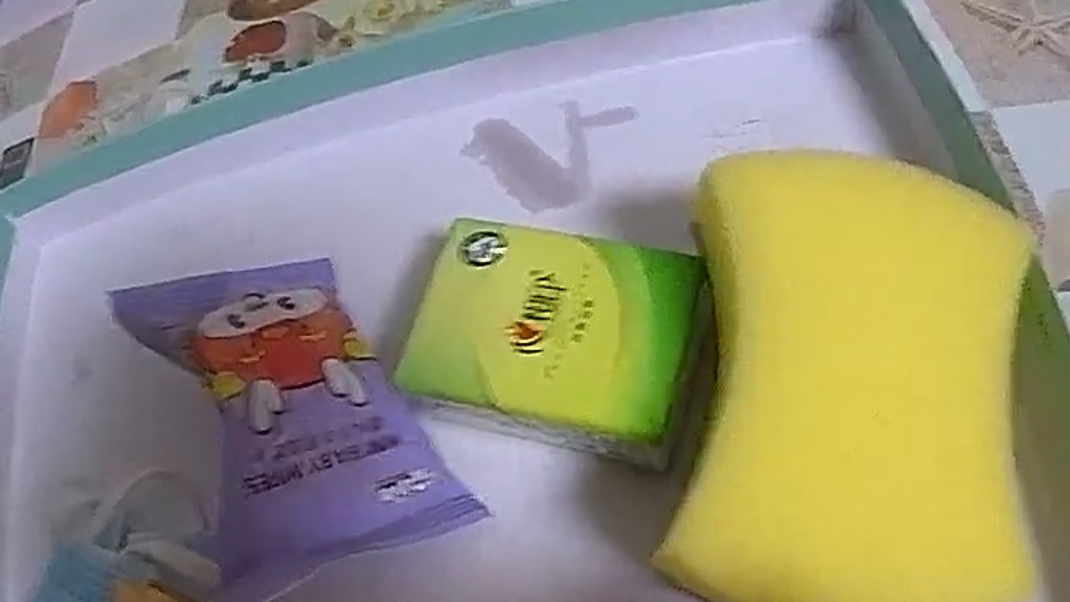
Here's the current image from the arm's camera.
Is a rightward move in the image the correct choice for getting from the yellow sponge to the purple pouch? Answer: no
Which half of the photo, left or right, would you crop off to get rid of the yellow sponge? Answer: right
If I want to set a napkin beside the purple pouch on the side facing the green packet at (556, 336), which side of the purple pouch is that in the image, left or right? Answer: right
